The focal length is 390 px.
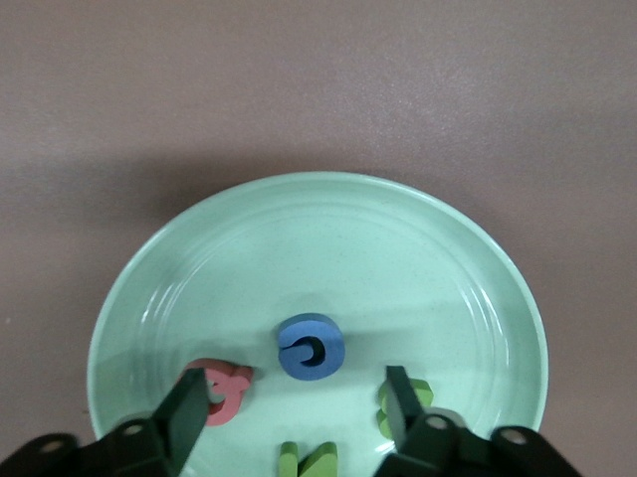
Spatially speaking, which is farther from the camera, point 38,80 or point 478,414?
point 478,414

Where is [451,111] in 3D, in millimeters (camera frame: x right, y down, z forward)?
(56, -55, 164)

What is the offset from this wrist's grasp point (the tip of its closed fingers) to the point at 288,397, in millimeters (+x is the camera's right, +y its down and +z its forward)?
(-5, 18, 27)

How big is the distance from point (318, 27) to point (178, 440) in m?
0.161

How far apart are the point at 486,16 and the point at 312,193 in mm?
102

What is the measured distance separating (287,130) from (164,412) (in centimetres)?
11.6

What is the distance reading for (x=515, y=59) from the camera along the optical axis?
160mm

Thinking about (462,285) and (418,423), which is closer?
(418,423)

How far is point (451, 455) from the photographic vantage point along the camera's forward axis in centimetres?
9.7

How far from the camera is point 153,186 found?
0.168 m

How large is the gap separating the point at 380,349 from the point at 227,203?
10.1 centimetres

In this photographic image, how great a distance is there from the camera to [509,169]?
0.561 feet

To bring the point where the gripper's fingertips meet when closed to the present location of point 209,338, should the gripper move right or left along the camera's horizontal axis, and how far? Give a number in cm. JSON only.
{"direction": "left", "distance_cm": 4.2}

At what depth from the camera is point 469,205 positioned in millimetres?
174

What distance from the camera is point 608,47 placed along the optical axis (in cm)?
16.0

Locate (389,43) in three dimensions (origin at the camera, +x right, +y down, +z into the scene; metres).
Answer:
(0.028, -0.081, 0.157)

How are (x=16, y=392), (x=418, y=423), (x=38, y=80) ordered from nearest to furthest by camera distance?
(x=418, y=423), (x=38, y=80), (x=16, y=392)

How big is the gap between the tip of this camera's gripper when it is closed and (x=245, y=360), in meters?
0.033

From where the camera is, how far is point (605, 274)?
184mm

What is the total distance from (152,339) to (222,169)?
3.29 inches

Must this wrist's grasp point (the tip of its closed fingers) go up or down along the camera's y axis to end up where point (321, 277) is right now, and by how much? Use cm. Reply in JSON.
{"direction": "up", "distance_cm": 4.3}

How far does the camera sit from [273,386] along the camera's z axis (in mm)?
189

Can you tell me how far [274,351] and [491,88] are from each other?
0.153 meters

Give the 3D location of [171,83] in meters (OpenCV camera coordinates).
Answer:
(-0.062, -0.065, 0.158)

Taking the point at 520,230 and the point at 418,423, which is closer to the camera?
the point at 418,423

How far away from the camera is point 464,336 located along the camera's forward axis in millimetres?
183

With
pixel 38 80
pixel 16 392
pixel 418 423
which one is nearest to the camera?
pixel 418 423
